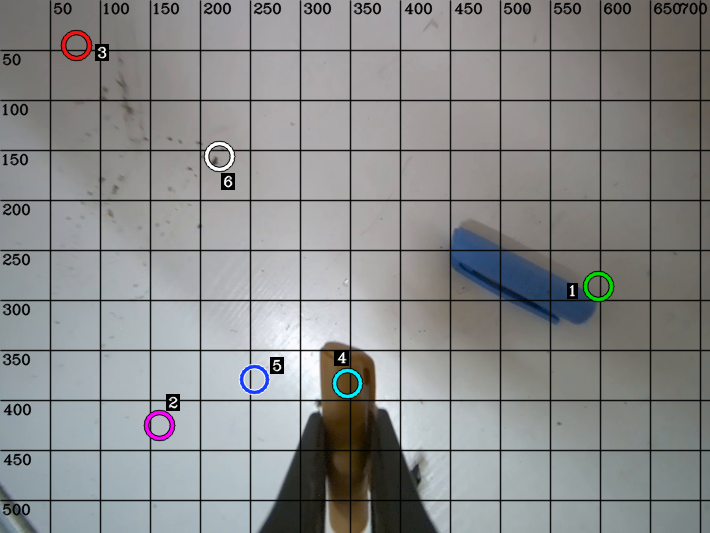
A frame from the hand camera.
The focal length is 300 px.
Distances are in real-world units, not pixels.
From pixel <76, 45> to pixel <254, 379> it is 20 cm.
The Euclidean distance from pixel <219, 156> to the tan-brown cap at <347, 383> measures 13 cm.
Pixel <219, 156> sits 15 cm from the camera.
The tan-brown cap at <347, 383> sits 8 cm from the camera.
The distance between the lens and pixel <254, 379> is 16 cm.
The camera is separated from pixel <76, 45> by 16 cm.
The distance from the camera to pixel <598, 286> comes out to 13 cm.
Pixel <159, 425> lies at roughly 18 cm from the camera.
